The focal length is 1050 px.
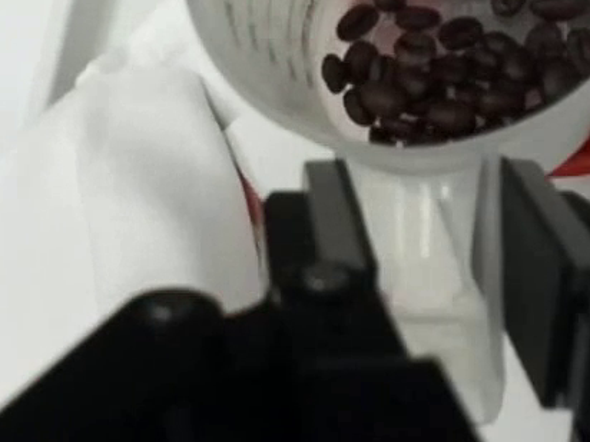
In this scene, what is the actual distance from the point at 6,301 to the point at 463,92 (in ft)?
1.176

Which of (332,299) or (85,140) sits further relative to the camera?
(85,140)

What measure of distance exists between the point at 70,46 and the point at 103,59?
0.089 feet

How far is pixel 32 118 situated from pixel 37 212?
0.075 metres

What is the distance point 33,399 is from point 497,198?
0.274ft

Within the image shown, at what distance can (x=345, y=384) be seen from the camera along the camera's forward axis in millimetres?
105

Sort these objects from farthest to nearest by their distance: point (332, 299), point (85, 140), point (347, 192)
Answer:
point (85, 140)
point (347, 192)
point (332, 299)

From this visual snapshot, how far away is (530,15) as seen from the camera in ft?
0.749

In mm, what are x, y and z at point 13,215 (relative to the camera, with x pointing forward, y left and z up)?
(529, 144, 3)

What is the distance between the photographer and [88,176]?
18.74 inches

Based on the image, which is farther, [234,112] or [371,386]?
[234,112]

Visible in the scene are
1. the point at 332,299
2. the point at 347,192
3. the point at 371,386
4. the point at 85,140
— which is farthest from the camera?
the point at 85,140

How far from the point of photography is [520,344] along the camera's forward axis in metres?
0.153

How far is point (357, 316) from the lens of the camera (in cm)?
12.5

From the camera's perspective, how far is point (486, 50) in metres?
0.228

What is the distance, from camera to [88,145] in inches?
19.09

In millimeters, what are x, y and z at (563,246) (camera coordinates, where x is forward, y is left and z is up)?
(142, -35, -3)

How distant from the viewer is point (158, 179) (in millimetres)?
463

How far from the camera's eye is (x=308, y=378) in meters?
0.107

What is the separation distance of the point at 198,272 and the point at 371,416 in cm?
33.3

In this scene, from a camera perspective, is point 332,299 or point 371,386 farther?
point 332,299

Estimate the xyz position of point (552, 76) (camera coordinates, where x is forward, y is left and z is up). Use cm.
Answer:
(22.4, -5.4, 3.1)
